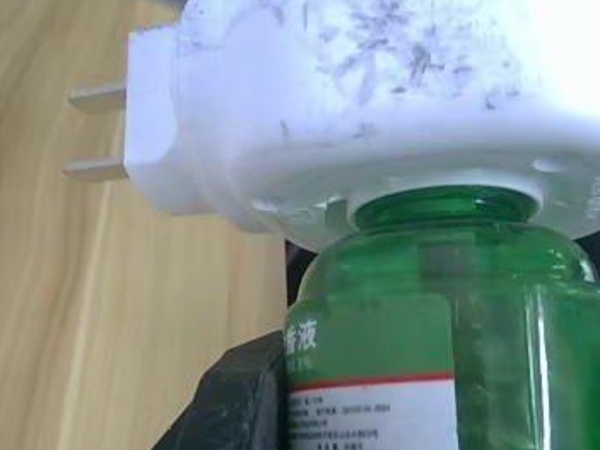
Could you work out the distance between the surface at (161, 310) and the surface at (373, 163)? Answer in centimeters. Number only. 28.3
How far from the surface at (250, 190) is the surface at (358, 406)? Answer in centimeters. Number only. 3.0
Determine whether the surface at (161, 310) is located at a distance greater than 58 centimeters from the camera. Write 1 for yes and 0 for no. 0
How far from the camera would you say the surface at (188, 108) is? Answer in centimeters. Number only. 8.7
